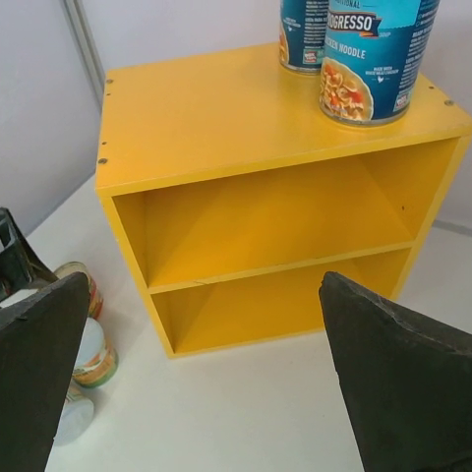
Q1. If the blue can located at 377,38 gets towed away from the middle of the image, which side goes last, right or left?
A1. Left.

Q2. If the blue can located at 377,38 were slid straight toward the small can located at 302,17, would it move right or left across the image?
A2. Left.

